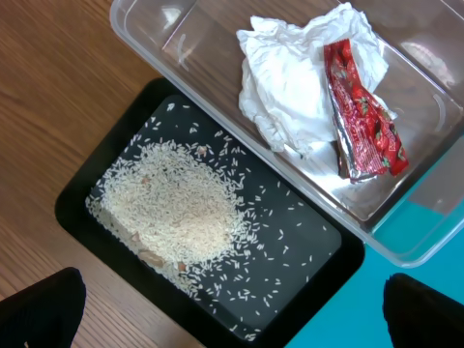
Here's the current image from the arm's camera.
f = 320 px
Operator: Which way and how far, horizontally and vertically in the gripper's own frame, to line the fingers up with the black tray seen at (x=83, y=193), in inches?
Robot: 7 in to the left and 4 in down
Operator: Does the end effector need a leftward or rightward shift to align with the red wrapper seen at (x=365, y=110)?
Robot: Right
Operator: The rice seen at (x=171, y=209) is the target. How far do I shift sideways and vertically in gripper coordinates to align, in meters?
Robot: 0.07 m to the left and 0.11 m down
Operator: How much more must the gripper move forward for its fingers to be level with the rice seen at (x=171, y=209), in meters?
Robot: 0.22 m
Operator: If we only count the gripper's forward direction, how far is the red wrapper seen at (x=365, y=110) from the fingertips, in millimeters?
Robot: 210 mm
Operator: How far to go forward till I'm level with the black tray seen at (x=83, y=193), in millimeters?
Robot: 231 mm
